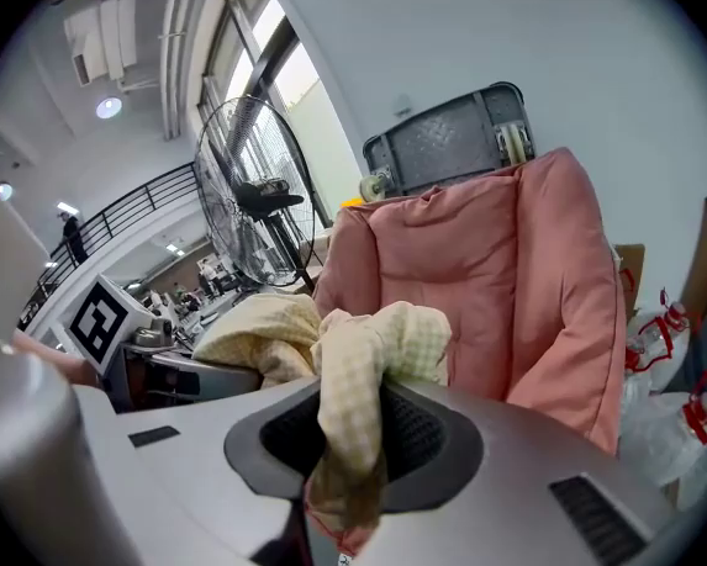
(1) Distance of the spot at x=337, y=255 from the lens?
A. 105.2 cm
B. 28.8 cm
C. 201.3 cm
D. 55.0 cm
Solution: D
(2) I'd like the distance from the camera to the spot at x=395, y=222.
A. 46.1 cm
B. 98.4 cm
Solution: A
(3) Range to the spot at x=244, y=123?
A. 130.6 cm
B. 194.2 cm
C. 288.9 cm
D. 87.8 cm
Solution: B
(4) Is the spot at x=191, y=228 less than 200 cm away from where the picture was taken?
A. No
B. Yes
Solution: A
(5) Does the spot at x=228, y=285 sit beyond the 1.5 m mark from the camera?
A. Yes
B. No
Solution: A
